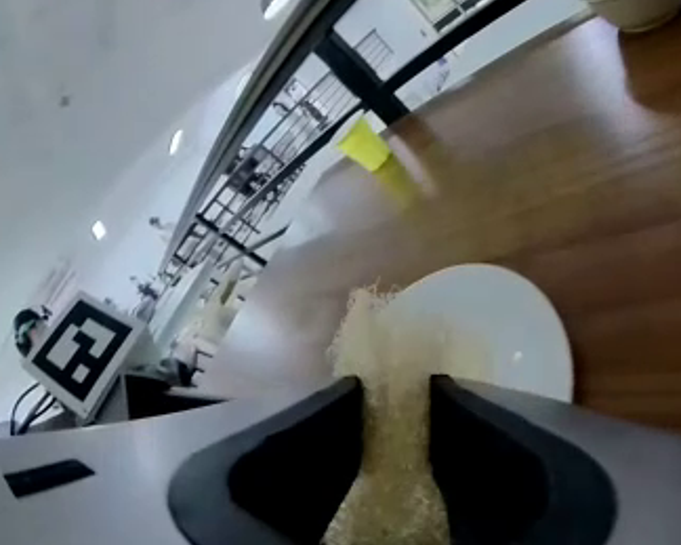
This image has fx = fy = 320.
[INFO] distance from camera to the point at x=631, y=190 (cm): 13.0
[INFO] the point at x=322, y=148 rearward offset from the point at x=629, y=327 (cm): 74.3
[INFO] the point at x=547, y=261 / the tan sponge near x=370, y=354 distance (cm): 12.1
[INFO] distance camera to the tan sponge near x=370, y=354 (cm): 11.4
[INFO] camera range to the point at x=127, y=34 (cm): 288.7
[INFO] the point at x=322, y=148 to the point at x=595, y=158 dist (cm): 77.6
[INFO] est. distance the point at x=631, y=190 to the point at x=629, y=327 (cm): 8.3
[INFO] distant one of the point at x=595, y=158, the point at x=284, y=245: point at x=284, y=245
